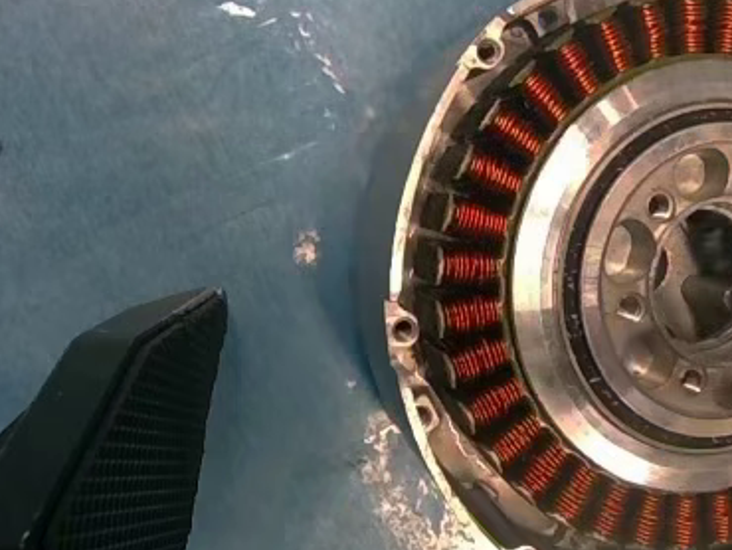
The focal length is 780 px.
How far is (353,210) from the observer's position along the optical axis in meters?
0.117

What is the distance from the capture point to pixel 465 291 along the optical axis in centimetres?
10.5

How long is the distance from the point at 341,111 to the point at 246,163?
0.016m

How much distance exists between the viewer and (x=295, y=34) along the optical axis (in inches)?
4.50

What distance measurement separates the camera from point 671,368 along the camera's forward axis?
107 mm

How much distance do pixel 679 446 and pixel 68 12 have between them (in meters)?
0.104

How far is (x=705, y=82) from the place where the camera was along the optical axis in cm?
10.3

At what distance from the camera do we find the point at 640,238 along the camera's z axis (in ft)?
0.346

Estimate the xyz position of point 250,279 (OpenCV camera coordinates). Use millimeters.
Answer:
(-17, 1, 115)

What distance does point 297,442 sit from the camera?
0.388 ft

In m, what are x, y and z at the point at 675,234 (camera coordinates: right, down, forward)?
(0.045, -0.006, 0.111)

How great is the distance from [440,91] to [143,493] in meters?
0.064

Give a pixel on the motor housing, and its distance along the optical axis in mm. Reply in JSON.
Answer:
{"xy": [681, 289], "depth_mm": 112}

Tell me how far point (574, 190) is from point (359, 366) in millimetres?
42

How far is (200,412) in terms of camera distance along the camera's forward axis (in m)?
0.091
